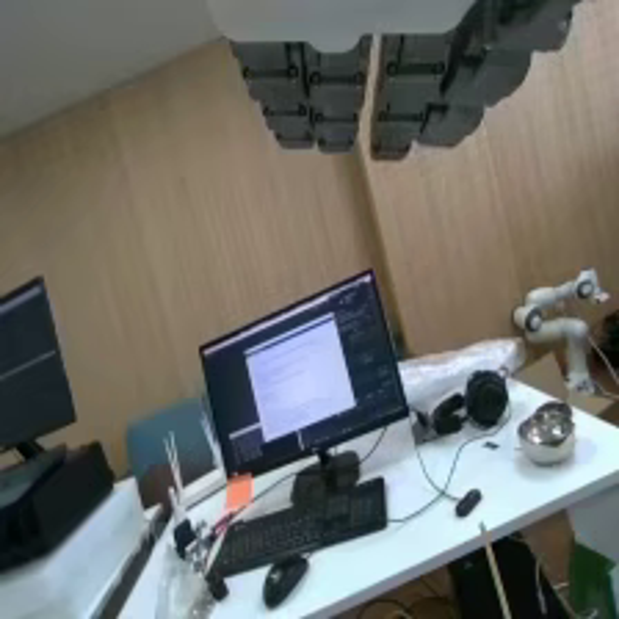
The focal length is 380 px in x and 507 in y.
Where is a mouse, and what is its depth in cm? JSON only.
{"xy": [286, 581], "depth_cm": 75.6}
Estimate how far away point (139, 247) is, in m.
2.658
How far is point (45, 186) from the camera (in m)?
2.634
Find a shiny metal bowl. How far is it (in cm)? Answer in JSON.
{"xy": [548, 432], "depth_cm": 80.3}
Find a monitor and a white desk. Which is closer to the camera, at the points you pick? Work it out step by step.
Monitor: pixel (297, 374), depth: about 107.5 cm
White desk: pixel (402, 545), depth: about 75.0 cm
Depths: 75.0 < 107.5
Closer to the camera: white desk
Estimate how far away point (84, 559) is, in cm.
100.6
